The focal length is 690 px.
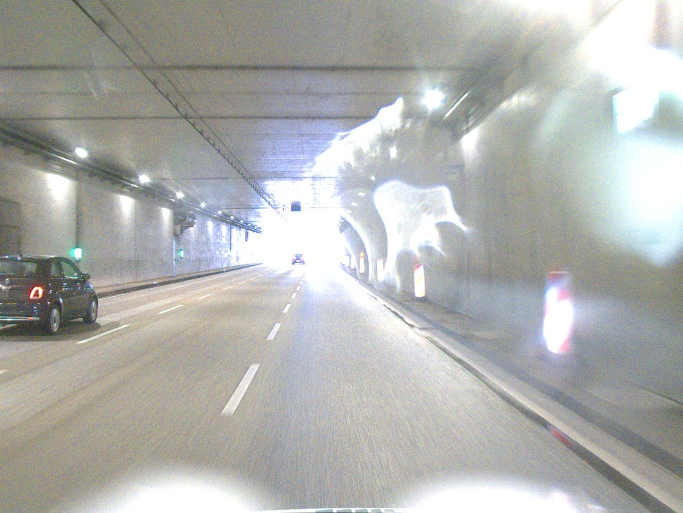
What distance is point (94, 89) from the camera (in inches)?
609

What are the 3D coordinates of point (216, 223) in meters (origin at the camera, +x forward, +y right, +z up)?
(60.85, -11.05, 2.75)

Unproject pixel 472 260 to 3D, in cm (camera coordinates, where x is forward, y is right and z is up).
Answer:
(1604, 305, -10)

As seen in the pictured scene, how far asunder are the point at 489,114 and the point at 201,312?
923cm

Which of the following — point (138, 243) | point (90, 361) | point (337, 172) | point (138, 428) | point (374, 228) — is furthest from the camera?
point (374, 228)

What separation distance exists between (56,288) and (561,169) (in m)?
9.27

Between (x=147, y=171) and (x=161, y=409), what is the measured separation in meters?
24.8

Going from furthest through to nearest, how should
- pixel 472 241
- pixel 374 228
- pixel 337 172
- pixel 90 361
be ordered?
pixel 374 228
pixel 337 172
pixel 472 241
pixel 90 361

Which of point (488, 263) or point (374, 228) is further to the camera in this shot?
point (374, 228)

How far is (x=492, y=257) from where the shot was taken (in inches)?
565

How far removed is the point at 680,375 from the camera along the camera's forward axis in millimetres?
6903

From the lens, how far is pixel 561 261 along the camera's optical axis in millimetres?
10247

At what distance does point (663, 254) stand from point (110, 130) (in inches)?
670

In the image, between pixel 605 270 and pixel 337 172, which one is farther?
pixel 337 172

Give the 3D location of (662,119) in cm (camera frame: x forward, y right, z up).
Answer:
(611, 284, 115)

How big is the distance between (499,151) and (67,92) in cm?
966

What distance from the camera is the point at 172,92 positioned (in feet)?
51.7

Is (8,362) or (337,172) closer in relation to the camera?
(8,362)

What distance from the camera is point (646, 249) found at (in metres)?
7.61

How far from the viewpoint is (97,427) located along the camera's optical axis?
6.30m

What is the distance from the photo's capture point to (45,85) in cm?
1502

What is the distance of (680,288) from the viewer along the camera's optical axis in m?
6.88

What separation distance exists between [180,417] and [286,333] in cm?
744
